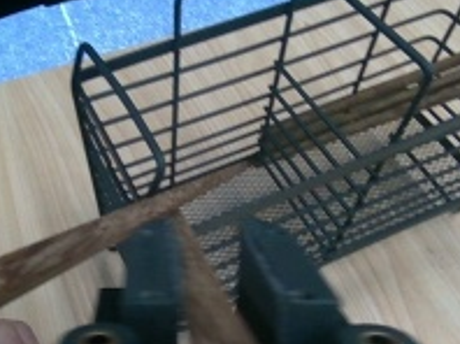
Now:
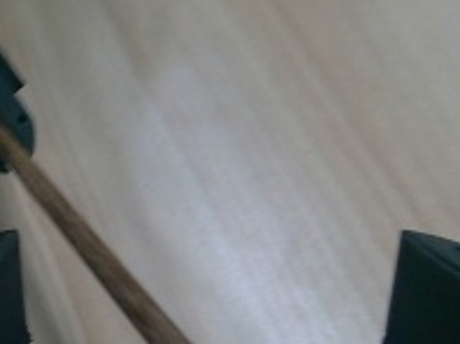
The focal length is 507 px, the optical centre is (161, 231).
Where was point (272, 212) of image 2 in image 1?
out of view
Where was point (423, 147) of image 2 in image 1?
out of view
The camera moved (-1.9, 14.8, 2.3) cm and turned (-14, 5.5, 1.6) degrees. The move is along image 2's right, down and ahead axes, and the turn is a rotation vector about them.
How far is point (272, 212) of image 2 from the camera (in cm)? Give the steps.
Same point in image 1: out of view, so can't triangulate
Depth ~ 20.6 cm
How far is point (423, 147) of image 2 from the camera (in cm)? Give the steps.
Same point in image 1: out of view, so can't triangulate
Depth ~ 21.8 cm
